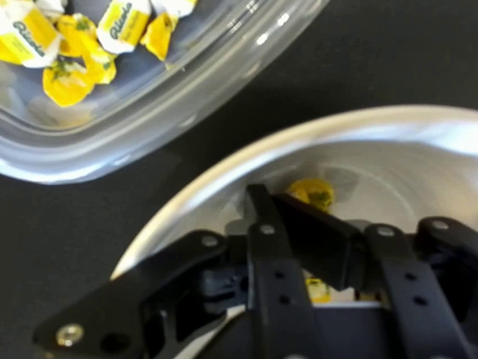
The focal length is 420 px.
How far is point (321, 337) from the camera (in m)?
0.08
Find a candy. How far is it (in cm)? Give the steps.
Position in the image: (28, 34)
Opposite edges: (4, 46), (41, 13)
Apparent span = √((41 − 4)² + (46 − 13)²) = 50 px
Real span ≈ 1.7 cm
Distance = focal length × real span ÷ apparent span = 420 × 1.7 ÷ 50 = 14.3 cm
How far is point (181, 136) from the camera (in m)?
0.18
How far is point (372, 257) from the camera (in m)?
0.11
